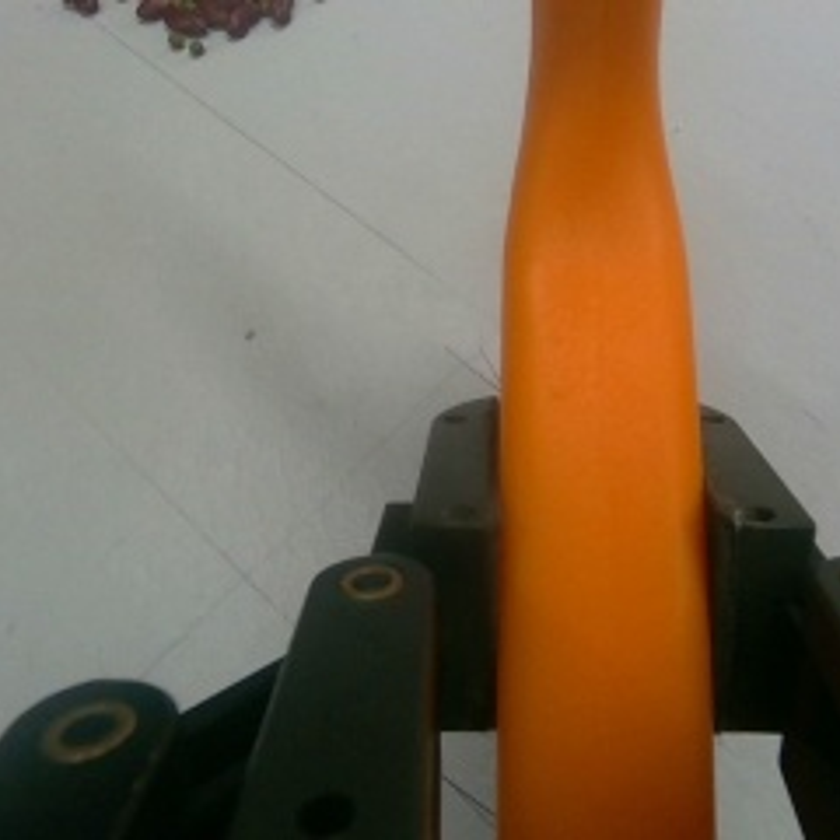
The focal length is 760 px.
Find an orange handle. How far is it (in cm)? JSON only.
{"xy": [607, 656], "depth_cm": 7.7}
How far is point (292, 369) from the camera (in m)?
0.206
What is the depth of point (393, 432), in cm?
19.8
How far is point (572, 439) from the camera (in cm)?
8.5
